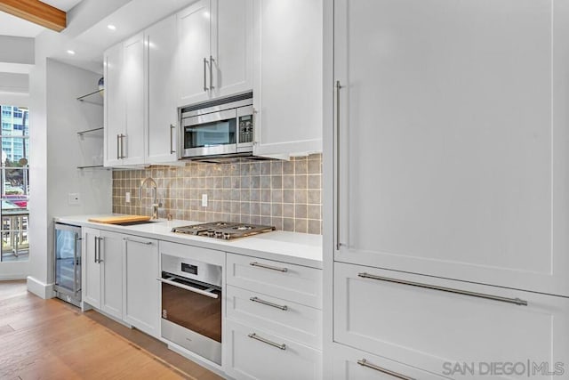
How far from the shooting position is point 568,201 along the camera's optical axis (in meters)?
0.93

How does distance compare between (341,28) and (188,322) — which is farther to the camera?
(188,322)

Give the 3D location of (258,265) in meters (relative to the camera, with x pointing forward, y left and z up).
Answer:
(1.63, 0.14, -0.39)

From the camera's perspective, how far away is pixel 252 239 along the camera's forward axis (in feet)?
6.31

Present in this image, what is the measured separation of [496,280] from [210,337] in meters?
1.54

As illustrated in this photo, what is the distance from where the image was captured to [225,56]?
208 cm

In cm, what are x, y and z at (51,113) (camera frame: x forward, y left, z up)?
(317, 234, 77)

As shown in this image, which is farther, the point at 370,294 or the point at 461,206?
the point at 370,294

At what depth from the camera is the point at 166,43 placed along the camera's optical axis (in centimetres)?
246

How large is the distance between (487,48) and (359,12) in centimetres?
51

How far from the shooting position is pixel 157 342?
7.61ft

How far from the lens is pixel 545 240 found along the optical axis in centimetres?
96

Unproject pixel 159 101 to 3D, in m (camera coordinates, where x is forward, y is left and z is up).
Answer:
(2.54, 1.00, 0.71)

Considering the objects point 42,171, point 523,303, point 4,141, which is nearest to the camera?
point 523,303

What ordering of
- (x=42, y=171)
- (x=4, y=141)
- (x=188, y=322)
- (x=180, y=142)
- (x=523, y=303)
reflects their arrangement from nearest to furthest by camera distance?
(x=523, y=303), (x=188, y=322), (x=180, y=142), (x=42, y=171), (x=4, y=141)

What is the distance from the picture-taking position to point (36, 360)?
82.4 inches

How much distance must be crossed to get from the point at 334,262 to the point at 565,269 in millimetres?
759

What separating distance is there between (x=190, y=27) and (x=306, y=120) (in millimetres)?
1243

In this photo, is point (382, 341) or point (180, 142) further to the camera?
point (180, 142)

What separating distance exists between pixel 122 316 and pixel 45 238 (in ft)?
4.71

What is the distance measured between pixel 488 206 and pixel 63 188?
144 inches

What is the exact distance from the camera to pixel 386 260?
124 cm

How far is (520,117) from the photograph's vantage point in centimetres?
99
